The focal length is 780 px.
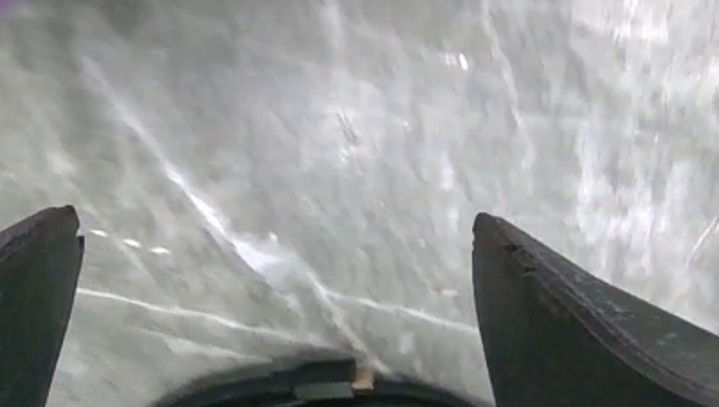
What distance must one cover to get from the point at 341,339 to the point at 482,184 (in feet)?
0.23

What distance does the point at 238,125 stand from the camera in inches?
8.72

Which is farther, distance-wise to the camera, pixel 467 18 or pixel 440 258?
pixel 440 258

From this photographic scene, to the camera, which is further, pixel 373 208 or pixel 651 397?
pixel 373 208

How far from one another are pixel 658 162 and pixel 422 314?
8.5cm

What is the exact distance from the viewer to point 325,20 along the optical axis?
208 mm

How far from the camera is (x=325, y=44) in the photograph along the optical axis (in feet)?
0.69

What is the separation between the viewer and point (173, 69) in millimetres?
213

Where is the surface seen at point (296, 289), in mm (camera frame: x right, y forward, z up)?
(-20, 248, -27)

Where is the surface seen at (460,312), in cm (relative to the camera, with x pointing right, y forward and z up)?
(3.1, 25.4, -3.4)

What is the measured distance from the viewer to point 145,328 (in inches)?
9.99

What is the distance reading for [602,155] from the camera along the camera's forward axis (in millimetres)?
229

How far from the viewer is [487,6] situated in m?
0.21

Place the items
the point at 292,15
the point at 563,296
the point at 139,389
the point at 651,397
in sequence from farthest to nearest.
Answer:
the point at 139,389 > the point at 292,15 > the point at 563,296 > the point at 651,397

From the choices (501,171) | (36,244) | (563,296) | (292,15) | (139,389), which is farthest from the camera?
(139,389)

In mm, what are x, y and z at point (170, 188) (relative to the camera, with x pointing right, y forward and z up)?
(-57, 230, 5)

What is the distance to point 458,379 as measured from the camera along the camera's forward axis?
0.27m

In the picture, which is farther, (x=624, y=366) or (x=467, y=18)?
(x=467, y=18)

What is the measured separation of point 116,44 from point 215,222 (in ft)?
0.20

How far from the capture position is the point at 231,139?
0.733ft

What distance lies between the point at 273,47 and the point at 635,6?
0.10 m

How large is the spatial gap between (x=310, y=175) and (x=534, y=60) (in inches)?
2.80

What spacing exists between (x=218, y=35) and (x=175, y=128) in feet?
0.10
